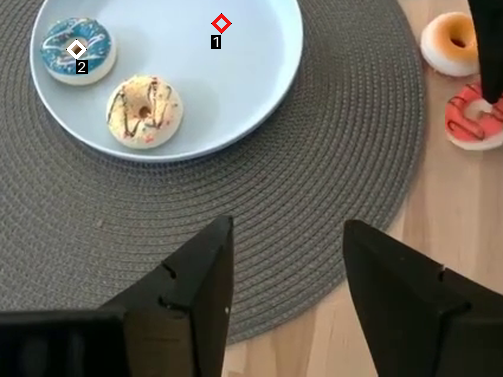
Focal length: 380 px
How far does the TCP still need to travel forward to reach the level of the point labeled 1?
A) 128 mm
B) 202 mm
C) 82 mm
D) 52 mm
B
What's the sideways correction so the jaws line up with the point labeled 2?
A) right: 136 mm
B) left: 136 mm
B
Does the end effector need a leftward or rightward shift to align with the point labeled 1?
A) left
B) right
A
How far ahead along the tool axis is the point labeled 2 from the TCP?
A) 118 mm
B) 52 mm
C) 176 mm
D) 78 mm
C
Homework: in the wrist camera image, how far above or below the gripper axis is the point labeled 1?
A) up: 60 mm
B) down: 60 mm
A
